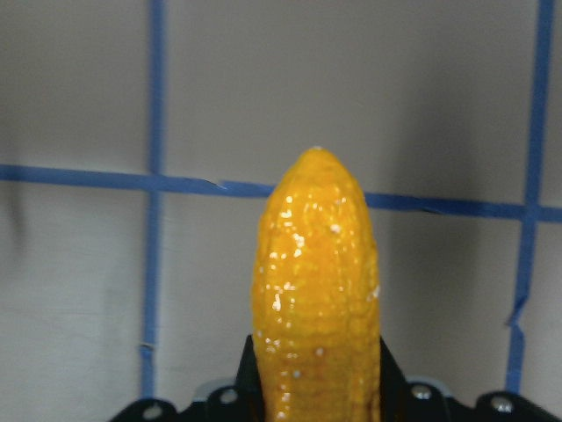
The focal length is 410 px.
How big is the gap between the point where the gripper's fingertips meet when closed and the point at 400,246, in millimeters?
121

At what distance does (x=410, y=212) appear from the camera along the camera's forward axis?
0.256 m

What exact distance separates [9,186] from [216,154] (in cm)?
13.6

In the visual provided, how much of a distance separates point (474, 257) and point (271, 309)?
0.177m

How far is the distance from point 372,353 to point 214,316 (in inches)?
6.13

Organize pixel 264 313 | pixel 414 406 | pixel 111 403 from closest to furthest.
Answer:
pixel 414 406 → pixel 264 313 → pixel 111 403

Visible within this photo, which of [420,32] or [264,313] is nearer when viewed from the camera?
[264,313]

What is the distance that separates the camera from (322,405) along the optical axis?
0.124m

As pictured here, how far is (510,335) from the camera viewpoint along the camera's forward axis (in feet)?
0.855

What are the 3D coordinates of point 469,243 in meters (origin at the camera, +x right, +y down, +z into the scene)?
(0.117, 0.020, 0.256)

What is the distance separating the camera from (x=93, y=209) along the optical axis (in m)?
0.262

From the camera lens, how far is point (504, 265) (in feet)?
0.843

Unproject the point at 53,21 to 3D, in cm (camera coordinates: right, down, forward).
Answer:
(-14.2, -11.7, 25.1)

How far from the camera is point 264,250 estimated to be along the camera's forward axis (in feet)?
0.449

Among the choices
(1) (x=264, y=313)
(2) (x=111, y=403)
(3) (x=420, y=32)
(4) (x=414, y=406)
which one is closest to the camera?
(4) (x=414, y=406)

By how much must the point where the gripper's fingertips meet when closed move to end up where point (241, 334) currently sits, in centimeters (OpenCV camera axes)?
(-3.9, 2.3, 10.6)

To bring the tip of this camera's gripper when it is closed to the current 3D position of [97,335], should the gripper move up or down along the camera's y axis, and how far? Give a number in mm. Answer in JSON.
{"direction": "down", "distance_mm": 24}

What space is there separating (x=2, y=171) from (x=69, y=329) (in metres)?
0.110

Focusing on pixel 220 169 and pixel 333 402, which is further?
pixel 220 169

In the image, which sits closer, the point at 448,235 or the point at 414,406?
the point at 414,406

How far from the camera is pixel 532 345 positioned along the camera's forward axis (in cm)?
26.1

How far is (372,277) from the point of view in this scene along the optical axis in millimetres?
134

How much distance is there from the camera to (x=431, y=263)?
25.8 centimetres

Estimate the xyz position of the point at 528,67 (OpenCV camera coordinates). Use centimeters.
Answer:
(15.1, -8.8, 25.0)

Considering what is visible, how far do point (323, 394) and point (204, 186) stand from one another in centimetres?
16.5

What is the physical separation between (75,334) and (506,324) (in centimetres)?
27.9

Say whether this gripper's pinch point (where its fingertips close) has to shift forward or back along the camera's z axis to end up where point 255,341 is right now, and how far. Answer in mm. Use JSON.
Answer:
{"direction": "back", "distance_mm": 26}
